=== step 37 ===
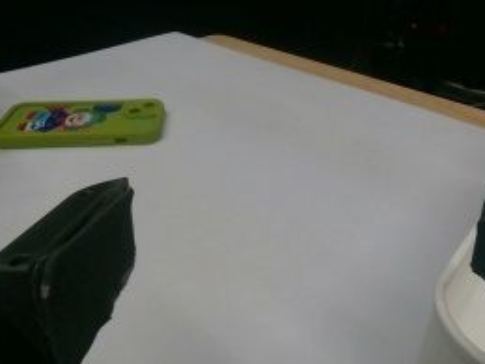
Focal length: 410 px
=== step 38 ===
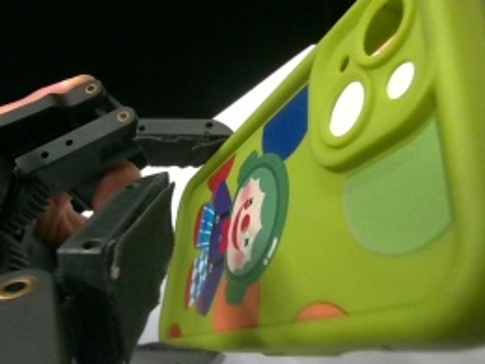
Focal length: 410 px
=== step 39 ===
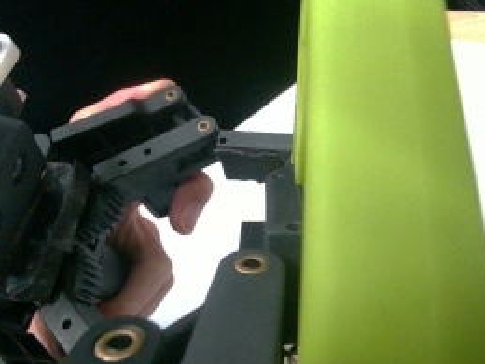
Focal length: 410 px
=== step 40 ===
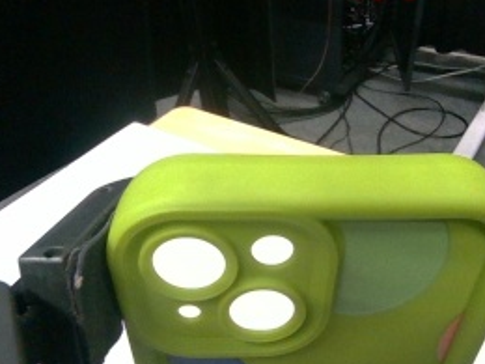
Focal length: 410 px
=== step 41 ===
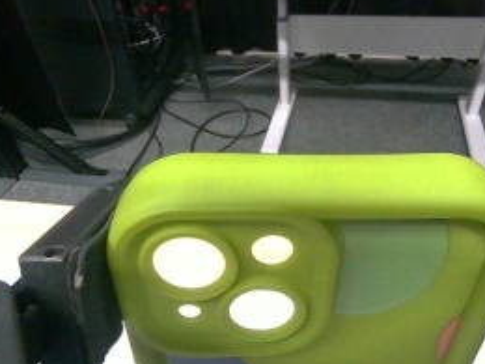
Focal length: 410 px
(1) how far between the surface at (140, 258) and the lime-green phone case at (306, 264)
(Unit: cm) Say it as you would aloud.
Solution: three centimetres
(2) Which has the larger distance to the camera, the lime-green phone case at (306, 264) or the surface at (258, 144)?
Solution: the surface at (258, 144)
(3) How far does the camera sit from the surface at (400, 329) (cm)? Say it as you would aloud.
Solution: eight centimetres
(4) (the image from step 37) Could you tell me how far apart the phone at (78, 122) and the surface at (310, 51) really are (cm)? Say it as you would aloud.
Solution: one hundred forty-four centimetres
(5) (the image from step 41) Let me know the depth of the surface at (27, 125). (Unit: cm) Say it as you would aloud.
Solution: one hundred forty-four centimetres
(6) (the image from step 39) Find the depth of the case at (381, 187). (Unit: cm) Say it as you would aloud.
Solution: six centimetres
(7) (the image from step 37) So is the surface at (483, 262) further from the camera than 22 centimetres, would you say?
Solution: no
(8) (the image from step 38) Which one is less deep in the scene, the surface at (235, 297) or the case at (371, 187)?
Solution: the case at (371, 187)
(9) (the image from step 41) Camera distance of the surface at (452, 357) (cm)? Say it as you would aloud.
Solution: eight centimetres
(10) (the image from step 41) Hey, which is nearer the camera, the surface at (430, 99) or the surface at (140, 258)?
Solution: the surface at (140, 258)
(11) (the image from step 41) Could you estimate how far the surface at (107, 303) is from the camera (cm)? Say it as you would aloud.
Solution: eight centimetres
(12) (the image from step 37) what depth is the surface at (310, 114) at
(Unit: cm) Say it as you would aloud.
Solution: forty-three centimetres
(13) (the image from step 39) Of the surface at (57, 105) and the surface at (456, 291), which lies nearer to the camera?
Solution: the surface at (456, 291)
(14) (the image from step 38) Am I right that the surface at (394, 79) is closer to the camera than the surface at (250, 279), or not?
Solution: yes
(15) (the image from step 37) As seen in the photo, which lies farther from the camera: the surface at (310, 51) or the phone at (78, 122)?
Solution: the surface at (310, 51)
